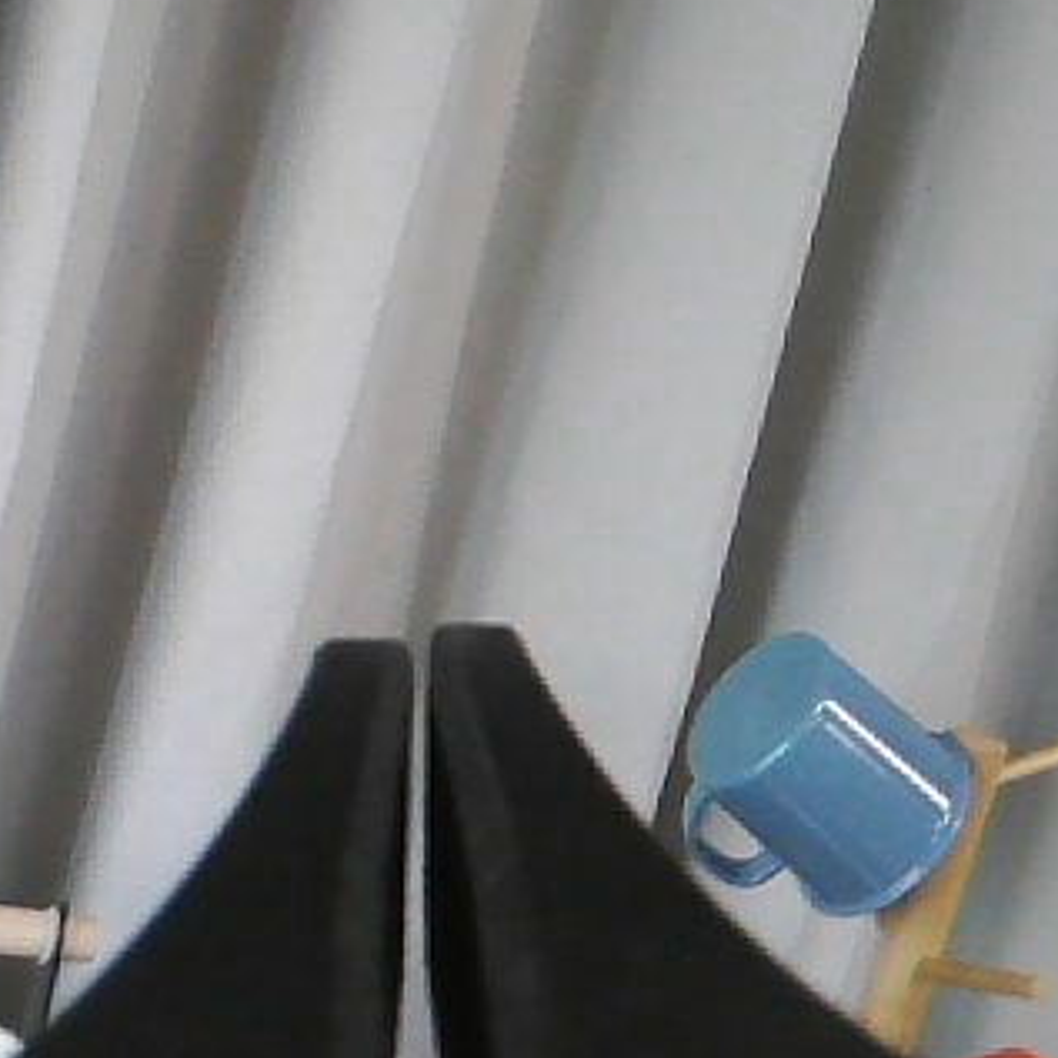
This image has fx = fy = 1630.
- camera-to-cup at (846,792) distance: 54.8 cm.
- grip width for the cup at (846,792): 10.5 cm.
